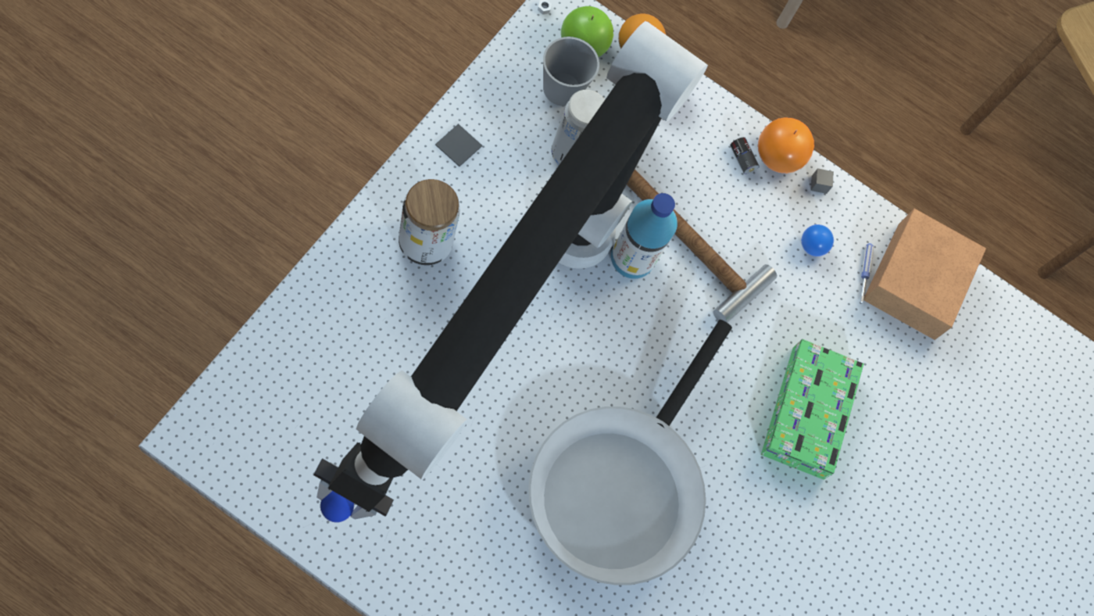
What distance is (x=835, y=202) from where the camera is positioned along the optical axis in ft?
6.46

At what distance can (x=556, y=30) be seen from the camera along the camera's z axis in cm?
199.6

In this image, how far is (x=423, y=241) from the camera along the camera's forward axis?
1.74 m

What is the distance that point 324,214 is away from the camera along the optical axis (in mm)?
2688

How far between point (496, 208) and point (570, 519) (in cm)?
46.4

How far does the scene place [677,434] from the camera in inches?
68.91

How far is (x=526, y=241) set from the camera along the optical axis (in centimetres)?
139.2

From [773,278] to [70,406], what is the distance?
139.2 cm

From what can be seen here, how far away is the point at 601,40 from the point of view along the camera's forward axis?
1929mm

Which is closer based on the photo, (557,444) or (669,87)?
(669,87)

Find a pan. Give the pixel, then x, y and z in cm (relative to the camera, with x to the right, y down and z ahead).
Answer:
[622, 487], at (10.3, 24.4, 175.5)

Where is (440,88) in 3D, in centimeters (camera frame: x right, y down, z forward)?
(-23.4, -48.1, 283.5)

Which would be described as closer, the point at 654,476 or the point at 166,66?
the point at 654,476

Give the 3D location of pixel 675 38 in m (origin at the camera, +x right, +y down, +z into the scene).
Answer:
(0.296, -0.621, 2.977)

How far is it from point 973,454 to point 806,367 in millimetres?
281

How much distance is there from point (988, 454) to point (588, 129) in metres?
0.83

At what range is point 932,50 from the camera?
10.110 feet

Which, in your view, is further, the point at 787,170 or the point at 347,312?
the point at 787,170
